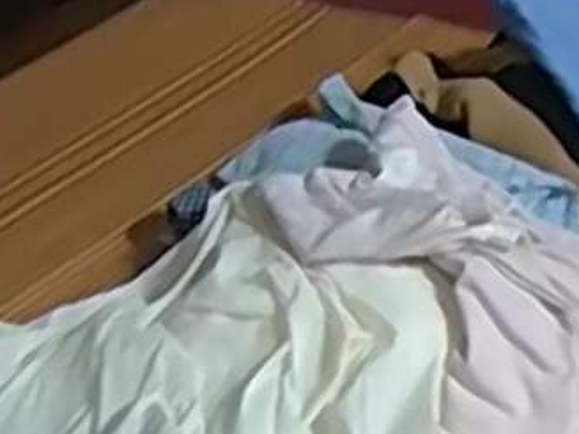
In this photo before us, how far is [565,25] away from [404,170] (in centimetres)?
27.4

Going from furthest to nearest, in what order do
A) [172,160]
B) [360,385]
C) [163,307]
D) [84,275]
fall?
[172,160] → [84,275] → [163,307] → [360,385]

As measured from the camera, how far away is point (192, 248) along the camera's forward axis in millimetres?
846

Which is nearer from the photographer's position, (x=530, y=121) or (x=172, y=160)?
(x=530, y=121)

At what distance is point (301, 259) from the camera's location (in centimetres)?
77.0

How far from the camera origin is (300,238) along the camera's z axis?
2.539 feet

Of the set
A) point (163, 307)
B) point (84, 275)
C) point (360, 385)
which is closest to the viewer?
point (360, 385)

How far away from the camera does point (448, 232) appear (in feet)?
2.479

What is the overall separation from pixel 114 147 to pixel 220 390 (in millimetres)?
423

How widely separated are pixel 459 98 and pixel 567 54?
98 mm

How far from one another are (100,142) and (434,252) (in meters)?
0.454

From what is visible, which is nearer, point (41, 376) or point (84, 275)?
point (41, 376)

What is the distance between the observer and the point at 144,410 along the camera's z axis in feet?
2.377

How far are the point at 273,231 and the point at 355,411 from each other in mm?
141

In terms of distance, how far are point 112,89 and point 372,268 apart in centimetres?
48.4

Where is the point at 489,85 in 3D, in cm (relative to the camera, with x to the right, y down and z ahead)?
(16.0, -10.5, 100.7)

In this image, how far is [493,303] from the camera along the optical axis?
29.37 inches

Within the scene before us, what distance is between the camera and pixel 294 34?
1.321m

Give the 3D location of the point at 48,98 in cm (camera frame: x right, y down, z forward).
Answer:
(-21.8, -10.8, 115.5)

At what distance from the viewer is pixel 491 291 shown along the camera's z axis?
0.748m

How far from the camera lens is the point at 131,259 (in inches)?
36.37

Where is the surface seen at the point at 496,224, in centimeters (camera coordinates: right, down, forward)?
(12.5, 0.4, 76.1)

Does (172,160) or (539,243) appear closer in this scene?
(539,243)
